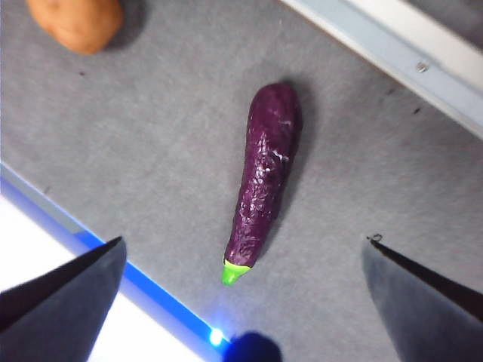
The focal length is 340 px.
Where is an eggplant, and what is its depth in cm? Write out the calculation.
Location: (264, 173)
Edge pixels: (248, 269), (281, 82)
Span in pixels = sqrt((281 - 248)**2 + (269 - 82)**2) = 190 px
Actual span ~ 15.5 cm
Distance from the camera = focal length * actual span / span in pixels = 340 * 15.5 / 190 = 27.7 cm
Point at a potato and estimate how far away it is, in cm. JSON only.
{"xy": [76, 22], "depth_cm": 24.5}
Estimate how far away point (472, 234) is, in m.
0.274
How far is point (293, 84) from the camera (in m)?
0.278
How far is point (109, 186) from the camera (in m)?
0.316
